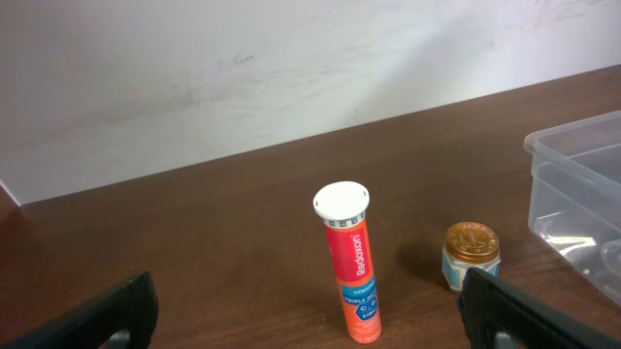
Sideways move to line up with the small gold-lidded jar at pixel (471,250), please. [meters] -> right: 0.122
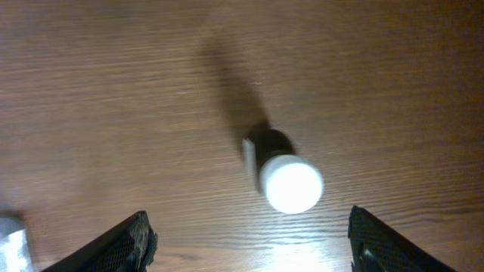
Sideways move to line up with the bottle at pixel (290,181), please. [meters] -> right: 0.027
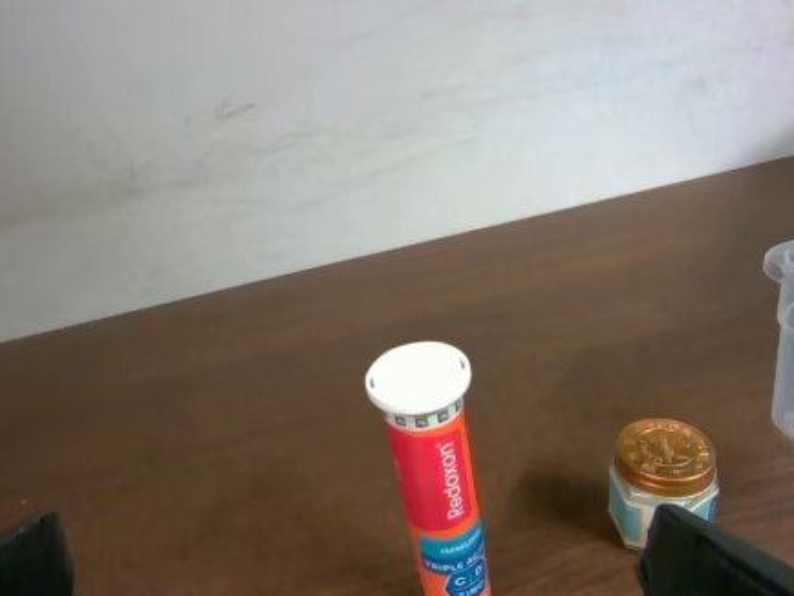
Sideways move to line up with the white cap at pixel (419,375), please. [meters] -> right: 0.018
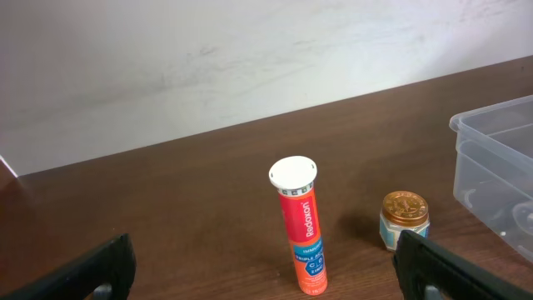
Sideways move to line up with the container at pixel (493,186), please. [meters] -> right: 0.214
